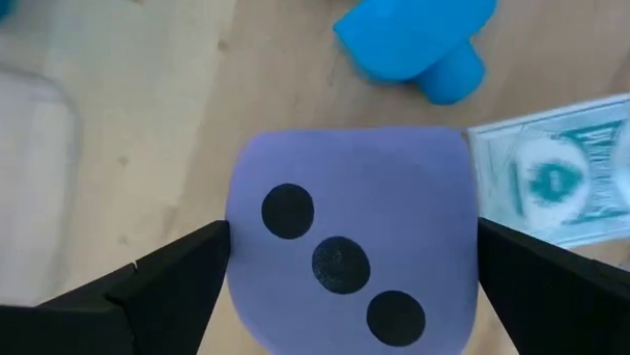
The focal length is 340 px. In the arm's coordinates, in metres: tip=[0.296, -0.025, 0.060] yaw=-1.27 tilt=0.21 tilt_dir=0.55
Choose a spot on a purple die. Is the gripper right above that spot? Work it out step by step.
Purple die: pixel (352, 230)
Where the gripper would land: (345, 230)
Gap right in the picture ≈ 0.002 m
Gap up in the picture ≈ 0.003 m
Picture right, in the arm's axes = (cos(yaw), sin(yaw)) = (cos(-1.27), sin(-1.27)) = (0.296, -0.955)
Picture up, in the arm's axes = (-sin(yaw), cos(yaw)) = (0.955, 0.296)
Move = gap right · picture right + gap up · picture up = 0.002 · (0.296, -0.955) + 0.003 · (0.955, 0.296) = (0.003, -0.001) m
Target = tip + move = (0.296, -0.025) + (0.003, -0.001) = (0.299, -0.026) m
Length of the move = √(0.003² + (-0.001)²) = 0.003 m
Lined up (within 0.02 m)? 0.003 < 0.02, so yes
